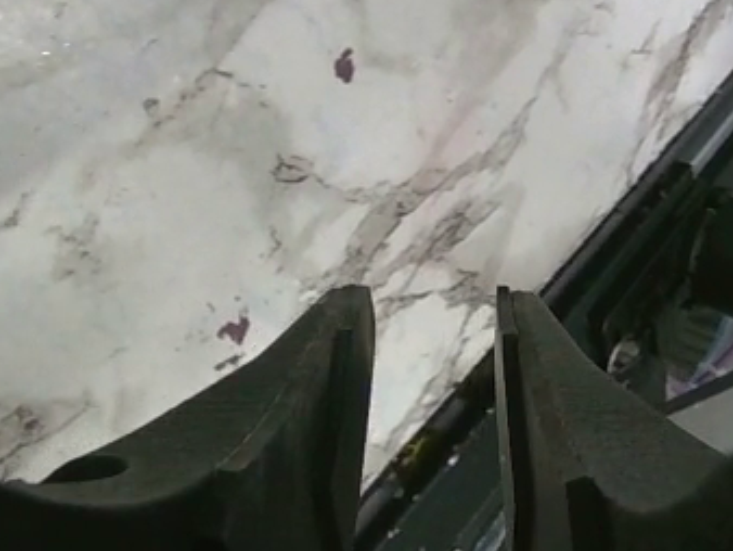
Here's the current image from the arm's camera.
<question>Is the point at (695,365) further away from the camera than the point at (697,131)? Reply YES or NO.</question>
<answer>YES</answer>
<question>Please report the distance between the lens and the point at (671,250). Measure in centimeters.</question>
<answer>around 41.5 cm</answer>
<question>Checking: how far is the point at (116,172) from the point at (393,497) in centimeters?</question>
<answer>around 17.7 cm</answer>
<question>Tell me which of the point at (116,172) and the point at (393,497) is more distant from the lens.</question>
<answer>the point at (393,497)</answer>
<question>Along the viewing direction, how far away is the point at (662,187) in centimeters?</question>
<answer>around 40.5 cm</answer>
